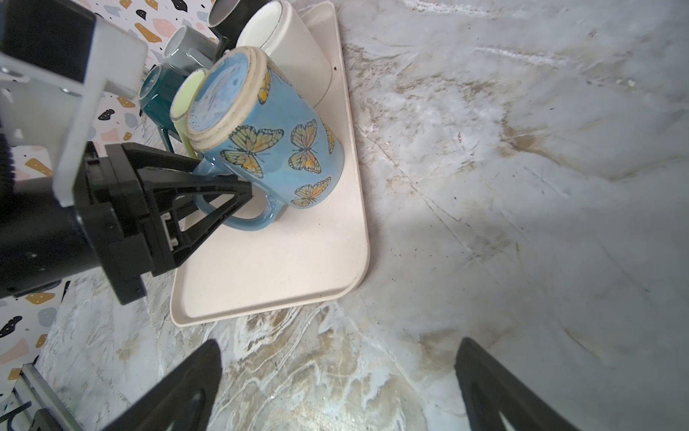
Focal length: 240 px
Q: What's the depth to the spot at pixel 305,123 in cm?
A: 19.5 cm
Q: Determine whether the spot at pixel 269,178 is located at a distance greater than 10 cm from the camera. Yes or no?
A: yes
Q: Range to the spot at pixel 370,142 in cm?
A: 24.0 cm
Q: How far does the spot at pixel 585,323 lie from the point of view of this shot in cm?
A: 13.0 cm
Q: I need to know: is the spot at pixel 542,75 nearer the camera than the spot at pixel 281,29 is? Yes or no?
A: yes
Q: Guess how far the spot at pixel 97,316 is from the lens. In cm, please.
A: 42.2 cm
